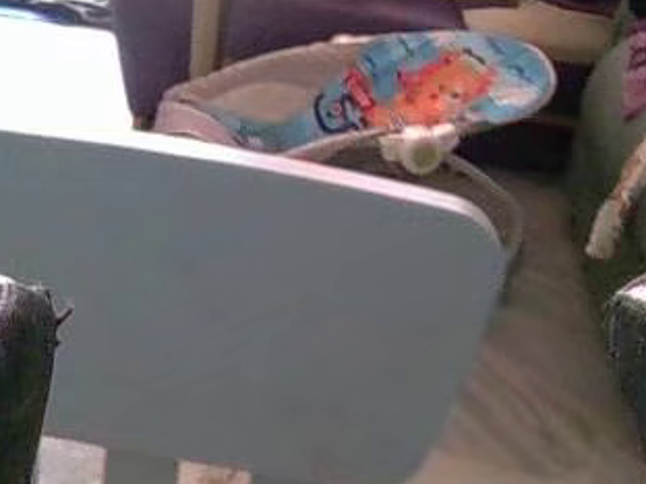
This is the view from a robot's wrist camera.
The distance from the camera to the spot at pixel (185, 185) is 426mm.
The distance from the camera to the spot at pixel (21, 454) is 90mm.
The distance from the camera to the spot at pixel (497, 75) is 1434mm.
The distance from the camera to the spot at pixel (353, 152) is 1273mm.
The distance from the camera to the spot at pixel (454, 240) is 430mm.
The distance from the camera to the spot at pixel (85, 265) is 440mm.
